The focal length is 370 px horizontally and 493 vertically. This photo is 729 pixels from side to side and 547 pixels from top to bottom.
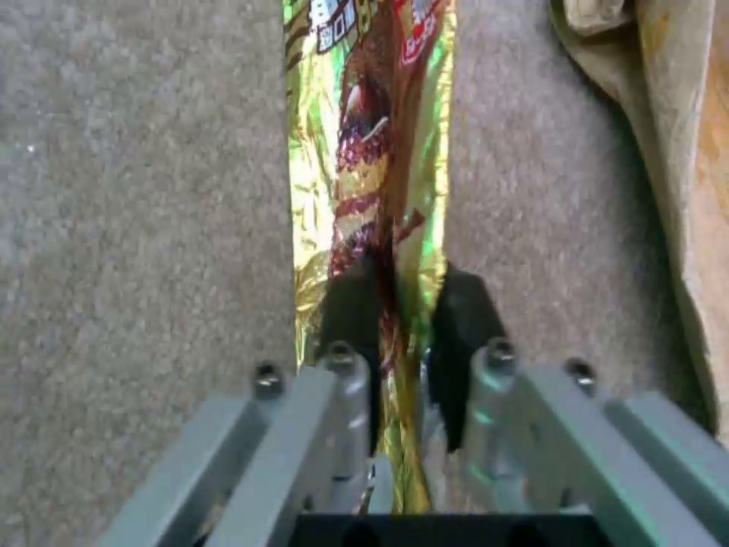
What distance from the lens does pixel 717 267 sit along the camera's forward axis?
0.422 ft

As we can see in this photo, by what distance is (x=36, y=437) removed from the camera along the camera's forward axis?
4.15 inches

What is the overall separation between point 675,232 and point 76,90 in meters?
0.216

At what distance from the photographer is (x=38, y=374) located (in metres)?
0.108

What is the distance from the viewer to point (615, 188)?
161 millimetres

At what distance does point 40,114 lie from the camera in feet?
0.394

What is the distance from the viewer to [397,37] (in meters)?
0.123

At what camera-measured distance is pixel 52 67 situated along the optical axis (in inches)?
4.86

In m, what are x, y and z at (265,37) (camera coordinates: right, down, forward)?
(-0.038, -0.068, 0.141)

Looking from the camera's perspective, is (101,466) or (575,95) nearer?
(101,466)

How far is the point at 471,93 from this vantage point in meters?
0.155

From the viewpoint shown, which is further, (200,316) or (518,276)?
(518,276)

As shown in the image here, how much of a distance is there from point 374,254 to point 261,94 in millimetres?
62

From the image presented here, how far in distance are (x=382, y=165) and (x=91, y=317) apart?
100 mm

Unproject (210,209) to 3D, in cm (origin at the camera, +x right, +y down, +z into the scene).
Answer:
(-5.3, -1.7, 12.6)

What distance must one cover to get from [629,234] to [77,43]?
0.221 metres

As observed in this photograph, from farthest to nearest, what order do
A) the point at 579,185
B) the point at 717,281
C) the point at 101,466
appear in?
the point at 579,185, the point at 717,281, the point at 101,466

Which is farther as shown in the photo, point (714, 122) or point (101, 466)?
point (714, 122)

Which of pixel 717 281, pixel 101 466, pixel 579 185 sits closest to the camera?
pixel 101 466

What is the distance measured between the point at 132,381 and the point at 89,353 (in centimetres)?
1.4

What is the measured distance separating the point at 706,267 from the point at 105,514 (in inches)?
8.07

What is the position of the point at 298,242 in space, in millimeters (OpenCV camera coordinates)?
(-23, -8, 127)

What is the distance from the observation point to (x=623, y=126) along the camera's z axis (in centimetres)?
16.8
